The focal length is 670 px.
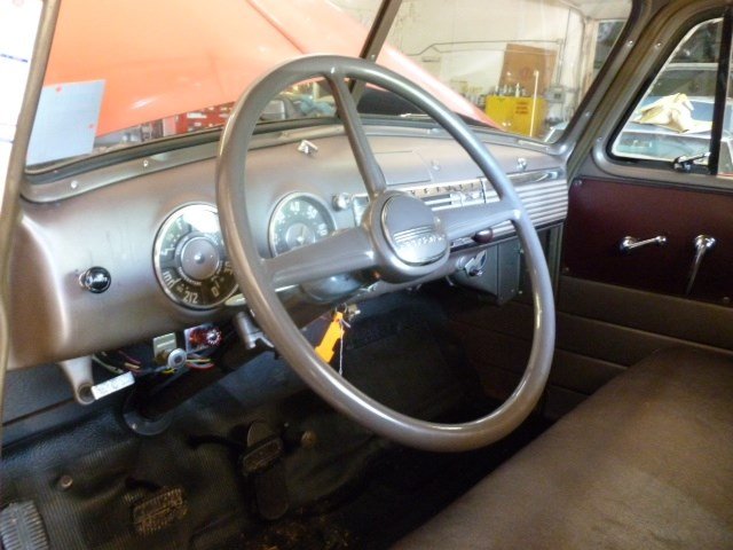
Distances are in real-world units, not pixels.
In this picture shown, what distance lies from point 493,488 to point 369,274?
0.48 meters

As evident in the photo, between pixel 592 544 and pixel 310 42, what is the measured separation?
1.65m

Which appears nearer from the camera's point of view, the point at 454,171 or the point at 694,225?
the point at 454,171

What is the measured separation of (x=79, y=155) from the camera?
101 cm

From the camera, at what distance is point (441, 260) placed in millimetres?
1047

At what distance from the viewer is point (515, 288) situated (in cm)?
202

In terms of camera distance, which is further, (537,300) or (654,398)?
(654,398)

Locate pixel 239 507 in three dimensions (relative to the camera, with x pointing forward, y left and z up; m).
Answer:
(1.66, 0.31, -0.58)

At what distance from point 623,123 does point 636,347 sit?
69 cm

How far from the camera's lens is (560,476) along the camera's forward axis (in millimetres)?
1205

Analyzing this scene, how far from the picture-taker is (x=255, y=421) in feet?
5.65

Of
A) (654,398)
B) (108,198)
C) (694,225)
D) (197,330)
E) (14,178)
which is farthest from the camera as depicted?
(694,225)

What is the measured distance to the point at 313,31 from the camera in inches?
84.0

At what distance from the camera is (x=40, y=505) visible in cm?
136

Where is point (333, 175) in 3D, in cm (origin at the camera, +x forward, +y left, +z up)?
(127, 6, 19)

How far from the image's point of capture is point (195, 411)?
168 centimetres

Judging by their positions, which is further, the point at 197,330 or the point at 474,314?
the point at 474,314

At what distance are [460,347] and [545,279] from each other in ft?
3.95

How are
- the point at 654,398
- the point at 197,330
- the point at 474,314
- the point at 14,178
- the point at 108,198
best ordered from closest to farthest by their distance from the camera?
1. the point at 14,178
2. the point at 108,198
3. the point at 197,330
4. the point at 654,398
5. the point at 474,314

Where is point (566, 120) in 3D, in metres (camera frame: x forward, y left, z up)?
(2.15, -0.64, 0.50)

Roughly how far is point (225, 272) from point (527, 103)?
143cm

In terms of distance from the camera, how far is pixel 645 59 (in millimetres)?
1953

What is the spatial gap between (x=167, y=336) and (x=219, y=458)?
0.64 metres
